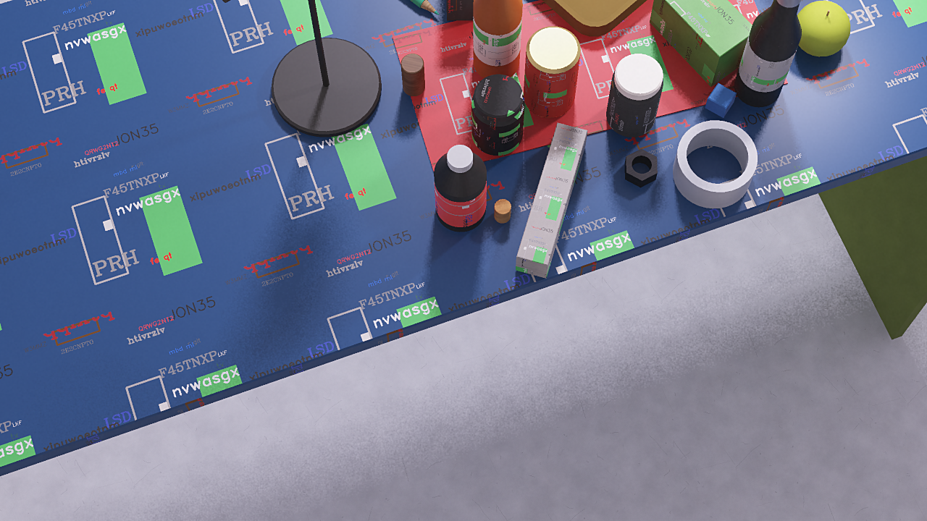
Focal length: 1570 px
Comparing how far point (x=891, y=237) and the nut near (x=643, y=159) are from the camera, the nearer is the nut near (x=643, y=159).
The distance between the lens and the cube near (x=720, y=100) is 6 ft.
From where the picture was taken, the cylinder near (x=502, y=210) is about 6 ft away.
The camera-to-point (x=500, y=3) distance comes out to 6 ft.
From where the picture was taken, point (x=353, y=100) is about 7 ft away.
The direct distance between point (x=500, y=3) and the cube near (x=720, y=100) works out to 1 ft.
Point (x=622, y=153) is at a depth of 6 ft.
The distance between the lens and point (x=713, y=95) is 6 ft.
